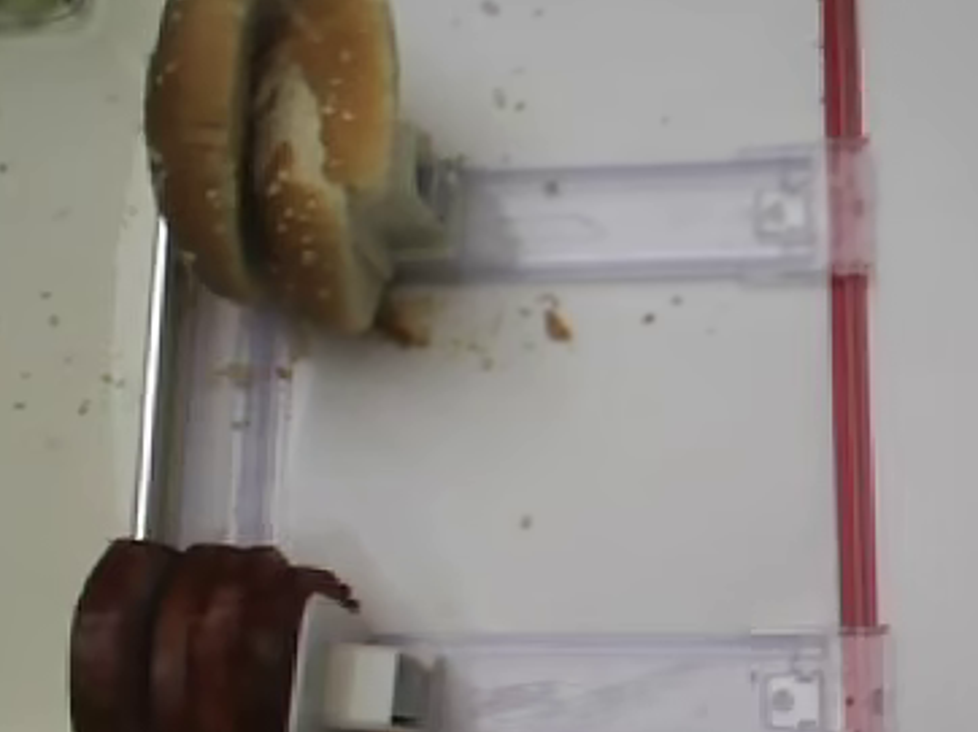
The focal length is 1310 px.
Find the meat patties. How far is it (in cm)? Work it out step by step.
Position in the image: (187, 668)
Opposite edges: (70, 643), (290, 699)
Apparent size = √((290 - 70)² + (699 - 643)²) = 227 px
Actual size ≈ 4.6 cm
Distance from the camera = focal length · actual size / apparent size = 1310 · 4.6 / 227 = 26.5 cm
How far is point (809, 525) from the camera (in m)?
0.345
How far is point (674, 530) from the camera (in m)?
0.348
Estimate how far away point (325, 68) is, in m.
0.295
